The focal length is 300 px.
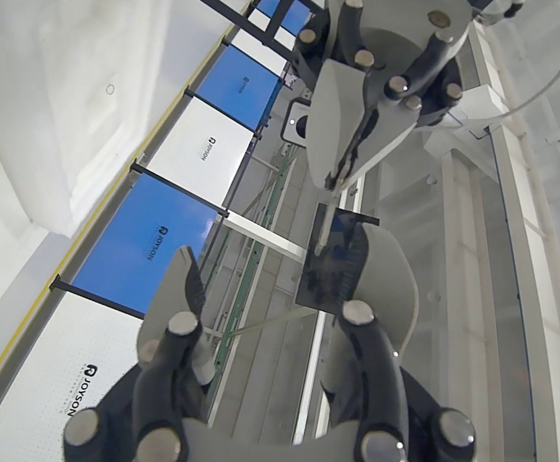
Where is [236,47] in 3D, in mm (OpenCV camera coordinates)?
(-602, -2442, 4050)

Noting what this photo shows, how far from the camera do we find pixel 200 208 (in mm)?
3298

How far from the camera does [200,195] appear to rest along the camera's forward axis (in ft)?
10.885

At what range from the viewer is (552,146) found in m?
3.719

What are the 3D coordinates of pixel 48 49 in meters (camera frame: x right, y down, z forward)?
(-0.143, -0.113, 0.181)

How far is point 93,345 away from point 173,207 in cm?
148.6

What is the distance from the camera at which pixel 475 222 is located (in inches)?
160.11

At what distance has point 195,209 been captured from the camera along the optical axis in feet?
10.683

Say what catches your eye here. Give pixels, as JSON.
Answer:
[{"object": "key", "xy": [326, 222]}]

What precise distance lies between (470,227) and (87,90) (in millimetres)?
4639

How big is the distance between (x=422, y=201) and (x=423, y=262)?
3.725ft

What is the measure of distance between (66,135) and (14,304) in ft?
7.554

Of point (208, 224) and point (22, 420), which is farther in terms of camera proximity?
point (208, 224)

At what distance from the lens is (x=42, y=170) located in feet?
0.795

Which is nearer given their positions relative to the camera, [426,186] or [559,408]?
[559,408]

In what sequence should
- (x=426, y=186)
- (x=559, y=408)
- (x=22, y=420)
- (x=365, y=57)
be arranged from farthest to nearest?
(x=426, y=186)
(x=559, y=408)
(x=22, y=420)
(x=365, y=57)

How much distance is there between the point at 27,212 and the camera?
319mm

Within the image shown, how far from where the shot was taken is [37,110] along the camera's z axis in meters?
0.189
